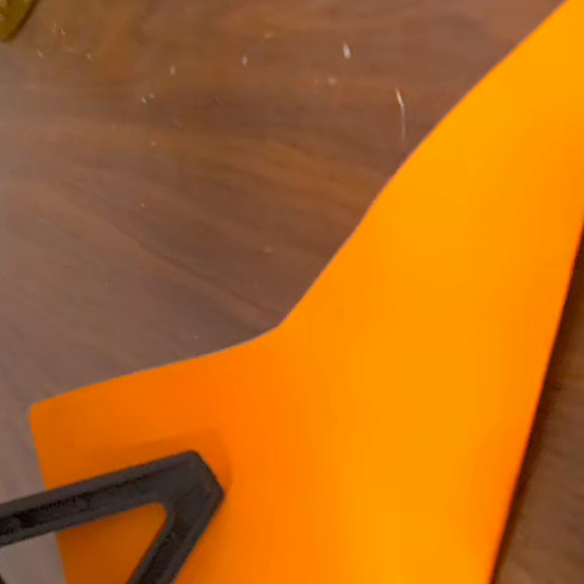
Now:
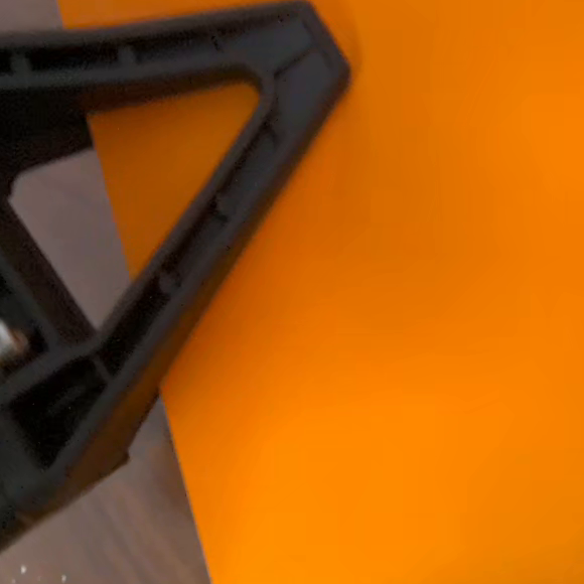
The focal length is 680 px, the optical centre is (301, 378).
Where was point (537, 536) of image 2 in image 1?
out of view
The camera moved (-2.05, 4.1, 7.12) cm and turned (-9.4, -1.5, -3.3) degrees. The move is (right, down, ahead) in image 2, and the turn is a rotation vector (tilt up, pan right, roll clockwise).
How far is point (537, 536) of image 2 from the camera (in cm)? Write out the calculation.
Match in image 1: out of view, so can't triangulate
Depth by eye ~ 8.6 cm
